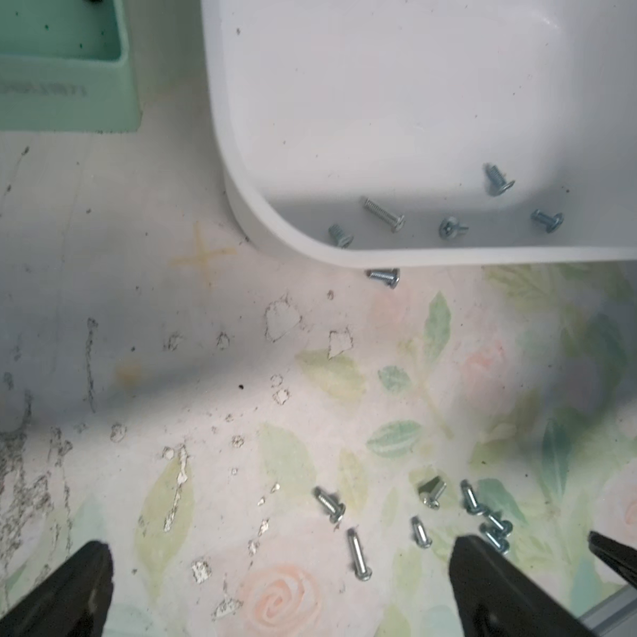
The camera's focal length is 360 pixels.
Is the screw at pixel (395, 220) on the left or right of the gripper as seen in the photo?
Right.
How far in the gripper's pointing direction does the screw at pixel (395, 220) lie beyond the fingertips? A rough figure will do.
0.15 metres.
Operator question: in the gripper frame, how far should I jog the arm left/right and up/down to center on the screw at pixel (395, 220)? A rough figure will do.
Right 0.06 metres / up 0.05 metres.
